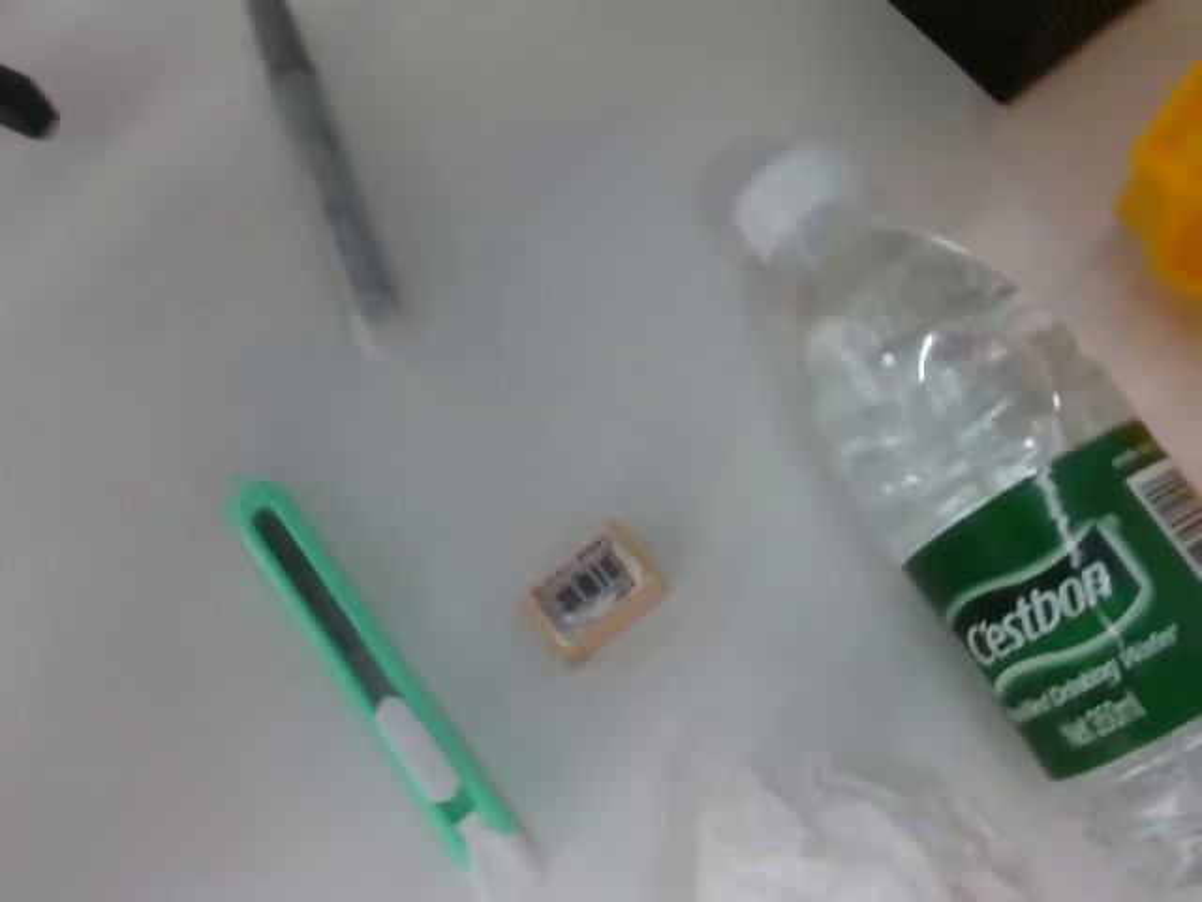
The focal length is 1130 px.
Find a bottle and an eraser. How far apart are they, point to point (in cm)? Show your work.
Bottle: pixel (1011, 480), depth ~ 23.0 cm
Eraser: pixel (611, 581), depth ~ 27.3 cm
Gap in the image plane ~ 8.5 cm
Depth gap = 27.3 - 23.0 = 4.3 cm
Total distance = sqrt(gap in the image plane**2 + depth gap**2) = sqrt(8.5**2 + 4.3**2) = 9.5 cm
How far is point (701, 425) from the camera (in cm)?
29.4
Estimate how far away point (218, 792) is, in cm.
28.1
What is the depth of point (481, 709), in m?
0.279
